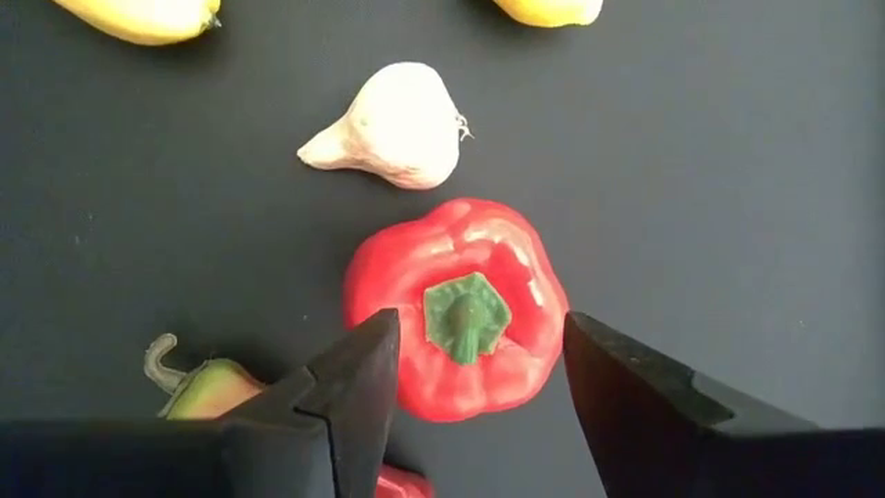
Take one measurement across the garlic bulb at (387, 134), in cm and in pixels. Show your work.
Actual size ≈ 4.5 cm
Edges: (353, 100), (437, 184)
Size in the image = √((437 − 353)² + (184 − 100)²) = 119 px
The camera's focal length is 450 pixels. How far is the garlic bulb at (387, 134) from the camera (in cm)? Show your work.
Distance = focal length × actual size / size in the image = 450 × 4.5 / 119 = 17.0 cm
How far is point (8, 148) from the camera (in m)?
0.17
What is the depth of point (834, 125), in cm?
24.9
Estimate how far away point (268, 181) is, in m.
0.19
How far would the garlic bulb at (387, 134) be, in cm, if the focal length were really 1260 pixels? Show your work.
Distance = focal length × actual size / size in the image = 1260 × 4.5 / 119 = 47.6 cm
